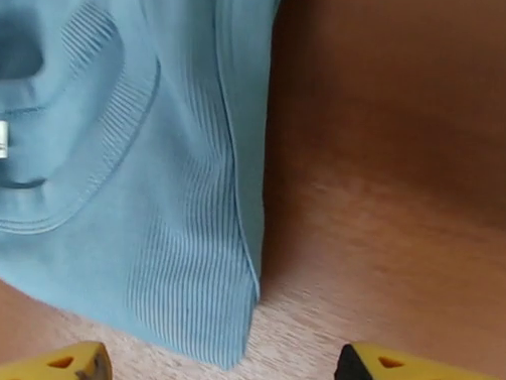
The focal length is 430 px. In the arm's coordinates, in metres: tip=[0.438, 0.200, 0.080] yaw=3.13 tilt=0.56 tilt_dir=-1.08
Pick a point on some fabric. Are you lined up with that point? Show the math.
Fabric: at (116, 44)
Spot straight below the gripper: (295, 273)
Gap right in the image ≈ -0.058 m
Gap up in the image ≈ 0.083 m
Image right, in the arm's axes = (cos(yaw), sin(yaw)) = (cos(3.13), sin(3.13)) = (-1.000, 0.012)
Image up, in the arm's axes = (-sin(yaw), cos(yaw)) = (-0.012, -1.000)
Move = gap right * image right + gap up * image up = -0.058 * (-1.000, 0.012) + 0.083 * (-0.012, -1.000) = (0.057, -0.084) m
Target = tip + move = (0.438, 0.200) + (0.057, -0.084) = (0.495, 0.116) m
Distance to move = sqrt(0.057^2 + (-0.084)^2) = 0.102 m
Lined up (within 0.02 m)? 0.102 >= 0.02, so no
